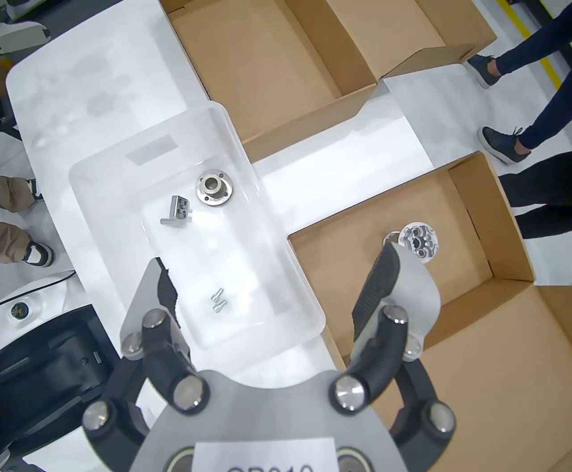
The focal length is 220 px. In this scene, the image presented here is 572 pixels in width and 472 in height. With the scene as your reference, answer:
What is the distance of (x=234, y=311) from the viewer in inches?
13.26

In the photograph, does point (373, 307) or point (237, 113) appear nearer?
point (373, 307)

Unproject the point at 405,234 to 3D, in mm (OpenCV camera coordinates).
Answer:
(176, -1, 291)

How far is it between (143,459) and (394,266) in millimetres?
99

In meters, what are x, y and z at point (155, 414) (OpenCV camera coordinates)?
(-0.187, 0.270, 0.313)

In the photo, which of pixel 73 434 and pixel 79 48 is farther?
pixel 73 434

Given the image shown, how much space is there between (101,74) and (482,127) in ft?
5.31

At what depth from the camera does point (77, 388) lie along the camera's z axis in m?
0.58

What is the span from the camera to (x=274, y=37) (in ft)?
1.16

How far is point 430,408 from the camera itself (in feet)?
0.21

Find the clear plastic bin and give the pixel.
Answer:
(250,250)

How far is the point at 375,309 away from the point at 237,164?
307mm

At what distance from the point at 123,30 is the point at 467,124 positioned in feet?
4.93

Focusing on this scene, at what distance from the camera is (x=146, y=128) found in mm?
333

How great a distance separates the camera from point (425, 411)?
0.213 feet

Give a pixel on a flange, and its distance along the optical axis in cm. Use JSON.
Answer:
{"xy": [214, 187], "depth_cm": 33.4}

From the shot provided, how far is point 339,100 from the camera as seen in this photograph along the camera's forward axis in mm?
281

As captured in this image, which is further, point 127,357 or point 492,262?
point 492,262

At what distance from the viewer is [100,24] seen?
33.8cm
